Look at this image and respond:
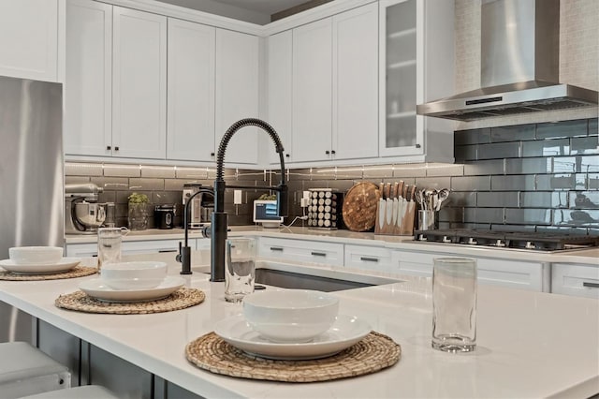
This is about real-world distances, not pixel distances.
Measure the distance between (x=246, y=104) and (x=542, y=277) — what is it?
9.52 ft

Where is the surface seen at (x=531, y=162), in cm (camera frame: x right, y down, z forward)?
(138, -22, 373)

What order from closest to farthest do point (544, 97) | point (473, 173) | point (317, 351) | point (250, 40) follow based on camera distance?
1. point (317, 351)
2. point (544, 97)
3. point (473, 173)
4. point (250, 40)

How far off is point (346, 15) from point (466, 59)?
3.03 feet

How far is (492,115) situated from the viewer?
387cm

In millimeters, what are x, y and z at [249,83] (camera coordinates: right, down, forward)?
(-407, -940, 5105)

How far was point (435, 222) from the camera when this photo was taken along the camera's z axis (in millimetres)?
4211

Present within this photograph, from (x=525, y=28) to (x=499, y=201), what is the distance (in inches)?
41.0

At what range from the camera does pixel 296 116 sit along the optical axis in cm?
490

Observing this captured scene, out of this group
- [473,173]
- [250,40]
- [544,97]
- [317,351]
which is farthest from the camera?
[250,40]

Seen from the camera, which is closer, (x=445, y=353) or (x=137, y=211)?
(x=445, y=353)

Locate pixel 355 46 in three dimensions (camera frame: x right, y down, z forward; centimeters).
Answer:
(39, -109, 445)

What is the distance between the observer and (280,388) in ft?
2.76

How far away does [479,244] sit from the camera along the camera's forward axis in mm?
3297

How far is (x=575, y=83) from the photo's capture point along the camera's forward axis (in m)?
3.54

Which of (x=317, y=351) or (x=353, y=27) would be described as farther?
(x=353, y=27)

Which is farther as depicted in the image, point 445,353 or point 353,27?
point 353,27

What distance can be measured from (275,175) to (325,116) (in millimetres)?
1141

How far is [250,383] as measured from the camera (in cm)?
86

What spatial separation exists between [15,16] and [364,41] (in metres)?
2.23

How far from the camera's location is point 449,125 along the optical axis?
417cm

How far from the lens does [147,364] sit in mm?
1025

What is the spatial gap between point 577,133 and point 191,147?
2676mm
